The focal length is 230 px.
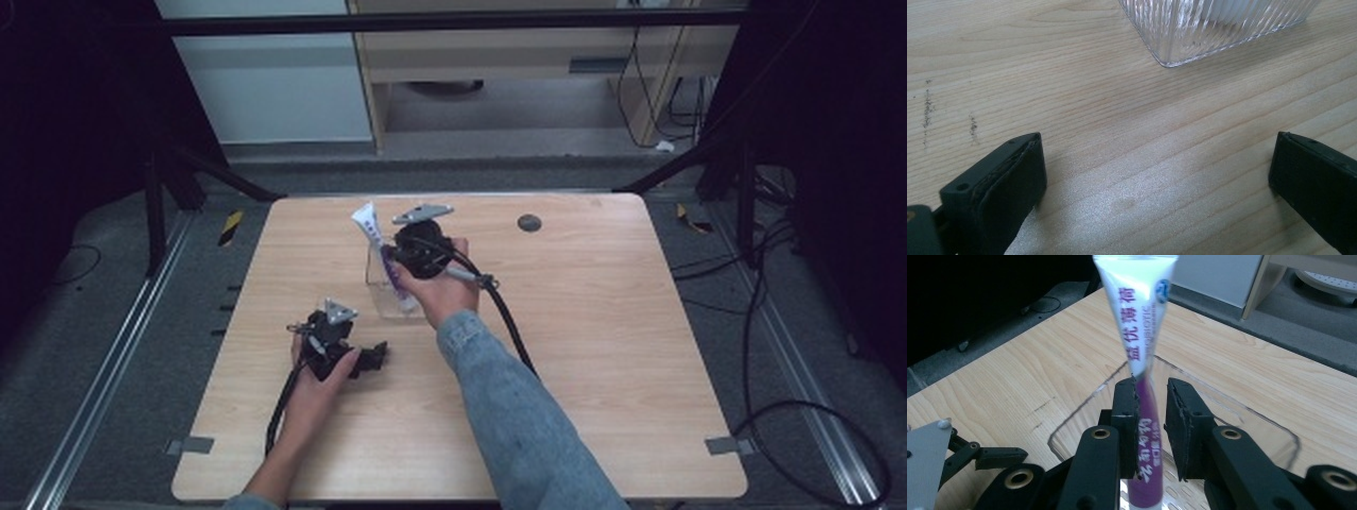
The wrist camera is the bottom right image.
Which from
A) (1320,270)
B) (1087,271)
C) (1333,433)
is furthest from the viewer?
(1087,271)

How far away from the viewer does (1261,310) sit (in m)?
1.360

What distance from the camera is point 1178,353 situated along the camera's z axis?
1.077 ft

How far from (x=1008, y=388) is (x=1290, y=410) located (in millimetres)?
345

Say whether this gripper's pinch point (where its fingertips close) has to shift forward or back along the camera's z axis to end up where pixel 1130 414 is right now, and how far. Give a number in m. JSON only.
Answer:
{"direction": "back", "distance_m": 0.037}

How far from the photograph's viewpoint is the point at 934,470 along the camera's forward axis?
0.381 feet

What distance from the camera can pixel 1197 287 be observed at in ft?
4.531

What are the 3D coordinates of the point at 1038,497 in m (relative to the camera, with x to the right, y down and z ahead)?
(-0.021, 0.026, 0.052)

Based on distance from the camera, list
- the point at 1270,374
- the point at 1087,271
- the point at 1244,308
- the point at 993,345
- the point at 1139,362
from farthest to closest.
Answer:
the point at 1087,271 → the point at 993,345 → the point at 1244,308 → the point at 1270,374 → the point at 1139,362

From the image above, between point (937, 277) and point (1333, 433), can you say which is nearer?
point (1333, 433)

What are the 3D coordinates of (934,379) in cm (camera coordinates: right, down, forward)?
(-105.1, -1.9, 121.8)

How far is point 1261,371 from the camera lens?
29.8cm

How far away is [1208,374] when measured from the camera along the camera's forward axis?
0.986 ft

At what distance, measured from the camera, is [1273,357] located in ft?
1.024

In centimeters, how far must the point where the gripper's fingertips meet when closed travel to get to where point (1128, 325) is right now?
3.6

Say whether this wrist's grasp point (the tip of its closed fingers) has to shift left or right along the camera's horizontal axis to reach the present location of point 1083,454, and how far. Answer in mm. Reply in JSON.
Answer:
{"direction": "left", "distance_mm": 21}

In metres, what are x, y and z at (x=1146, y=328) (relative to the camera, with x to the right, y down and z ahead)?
(0.007, -0.026, 0.112)

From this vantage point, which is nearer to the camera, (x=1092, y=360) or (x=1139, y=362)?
(x=1139, y=362)

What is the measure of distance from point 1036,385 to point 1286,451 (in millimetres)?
276

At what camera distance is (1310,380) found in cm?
28.4

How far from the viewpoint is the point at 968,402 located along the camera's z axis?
28.9 cm

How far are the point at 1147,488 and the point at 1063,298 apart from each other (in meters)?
1.703

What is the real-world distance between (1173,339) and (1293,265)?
105.6cm

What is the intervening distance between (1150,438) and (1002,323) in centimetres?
165.1

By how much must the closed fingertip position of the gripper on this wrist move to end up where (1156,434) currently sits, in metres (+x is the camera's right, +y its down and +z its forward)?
(0.008, 0.027, 0.037)

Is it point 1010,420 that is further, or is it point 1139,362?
point 1010,420

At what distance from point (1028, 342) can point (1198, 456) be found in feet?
1.143
